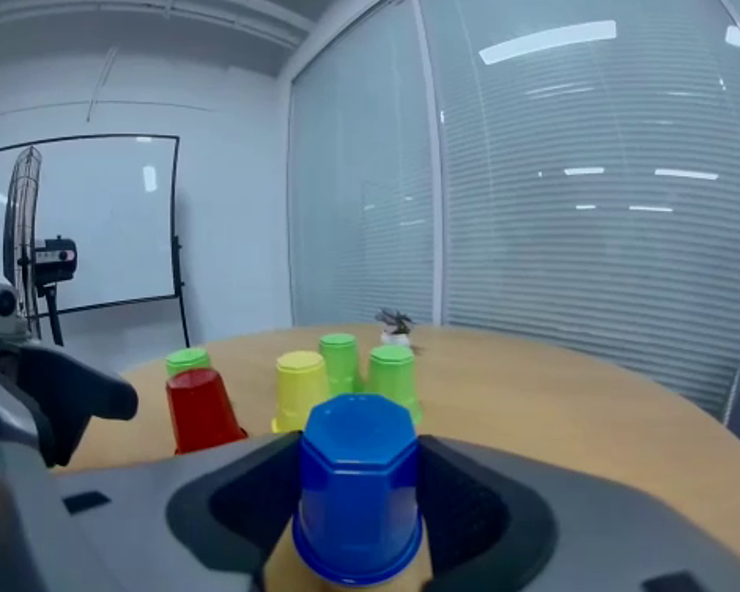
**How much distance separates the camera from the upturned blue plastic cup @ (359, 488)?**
The camera is 0.068 metres from the upturned blue plastic cup @ (359, 488).

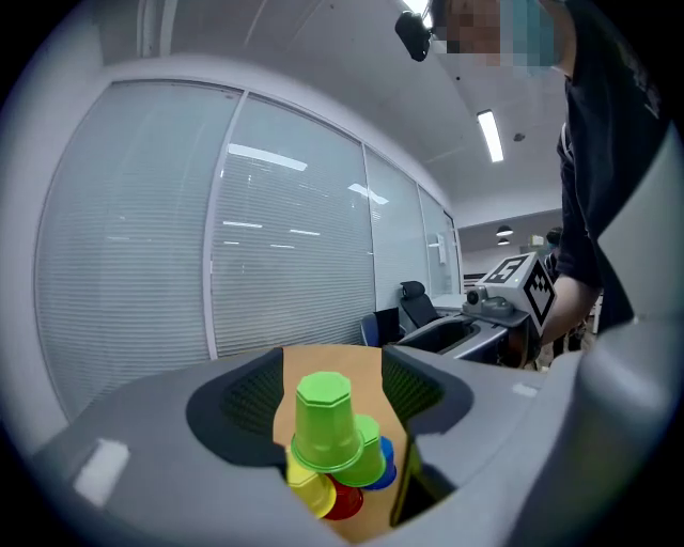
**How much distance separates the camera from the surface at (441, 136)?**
The camera is 2.106 metres from the surface at (441, 136).

